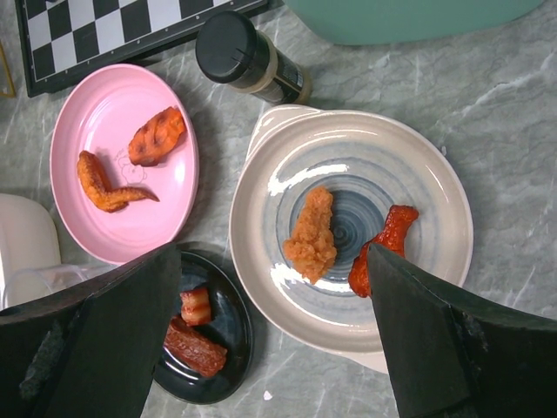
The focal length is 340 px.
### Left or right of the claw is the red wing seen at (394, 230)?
Right

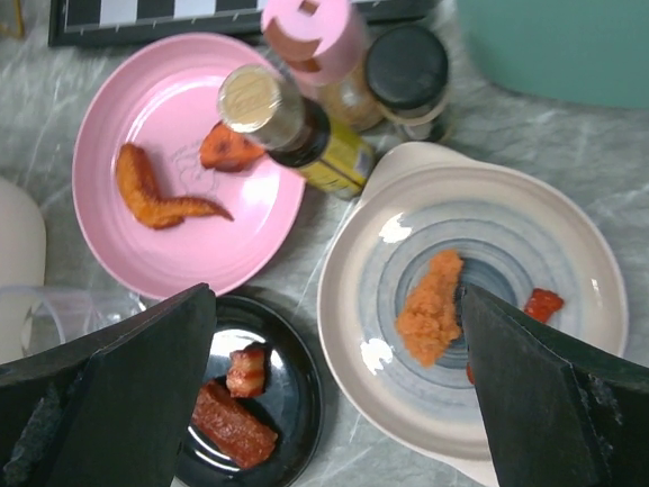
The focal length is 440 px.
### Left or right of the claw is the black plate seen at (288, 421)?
Left

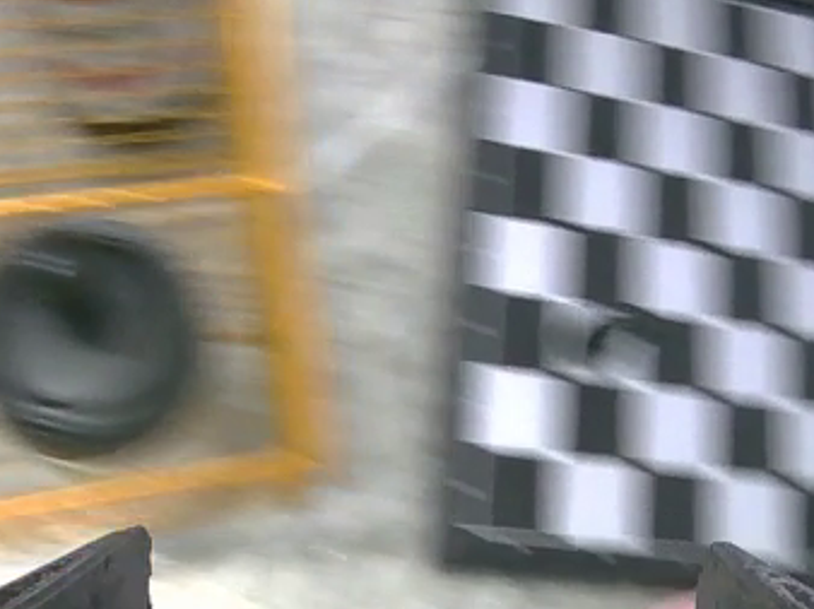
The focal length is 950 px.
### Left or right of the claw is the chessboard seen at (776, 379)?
Right

